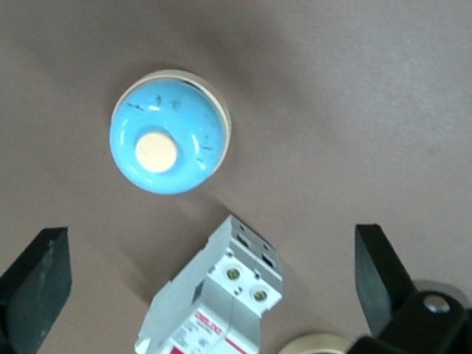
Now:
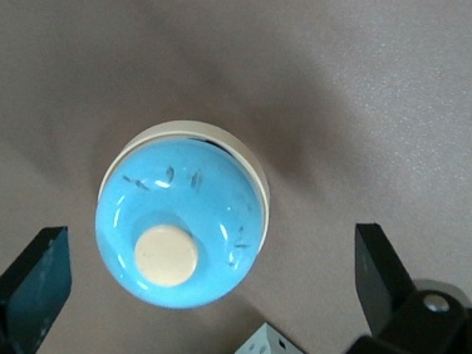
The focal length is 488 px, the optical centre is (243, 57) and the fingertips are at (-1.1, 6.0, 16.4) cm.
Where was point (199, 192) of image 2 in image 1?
[178, 112]
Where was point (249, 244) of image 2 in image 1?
[212, 147]
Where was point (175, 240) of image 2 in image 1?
[162, 142]
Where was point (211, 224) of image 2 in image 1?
[186, 132]
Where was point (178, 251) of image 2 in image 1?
[164, 149]
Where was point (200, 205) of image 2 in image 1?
[178, 120]
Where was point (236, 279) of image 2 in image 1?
[205, 174]
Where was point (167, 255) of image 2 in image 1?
[157, 152]
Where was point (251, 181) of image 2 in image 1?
[215, 107]
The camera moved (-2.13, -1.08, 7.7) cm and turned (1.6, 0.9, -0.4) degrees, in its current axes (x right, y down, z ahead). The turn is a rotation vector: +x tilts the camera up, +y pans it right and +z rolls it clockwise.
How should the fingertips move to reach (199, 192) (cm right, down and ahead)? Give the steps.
Match in image 1: (178, 112)
Lens distortion: small
Corrected for the turn = (178, 112) rotated by (-1.6, -0.9, 0.4) degrees = (170, 126)
Shift in y = 126 - 192 = -66 px
Pixels from centre = 126 - 57 = 69 px
Depth = (focal length * move down - pixels from centre * move ahead) / shift = (488 * (-1.08) - 69 * 7.7) / (-66) = (-527.04 - 531.3) / (-66) = -1058.34 / (-66) = 16.0 cm
Right of the camera = (x - centre x) * depth / focal length = (199 - 243) * 16.0 / 488 = -1.4 cm
Down from the camera = (y - centre y) * depth / focal length = (192 - 57) * 16.0 / 488 = 4.4 cm
From the fingertips = (right, down, depth) - fingertips = (-1.4, 4.4, 16.0) - (-1.1, 6.0, 16.4) = (-0.3, -1.6, -0.4) cm
If I closed now, would that point be between the fingertips? maybe
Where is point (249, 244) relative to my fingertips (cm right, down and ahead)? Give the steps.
Match in image 1: (212, 147)
Lens distortion: small
Corrected for the turn = (212, 147) rotated by (-1.6, -0.9, 0.4) degrees = (203, 161)
Shift in y = 161 - 244 = -83 px
Pixels from centre = 161 - 57 = 104 px
Depth = (focal length * move down - pixels from centre * move ahead) / shift = (488 * (-1.08) - 104 * 7.7) / (-83) = (-527.04 - 800.8) / (-83) = -1327.84 / (-83) = 16.0 cm
Right of the camera = (x - centre x) * depth / focal length = (249 - 243) * 16.0 / 488 = 0.2 cm
Down from the camera = (y - centre y) * depth / focal length = (244 - 57) * 16.0 / 488 = 6.1 cm
From the fingertips = (right, down, depth) - fingertips = (0.2, 6.1, 16.0) - (-1.1, 6.0, 16.4) = (1.3, 0.1, -0.4) cm
If I closed now, would that point be between the fingertips? yes
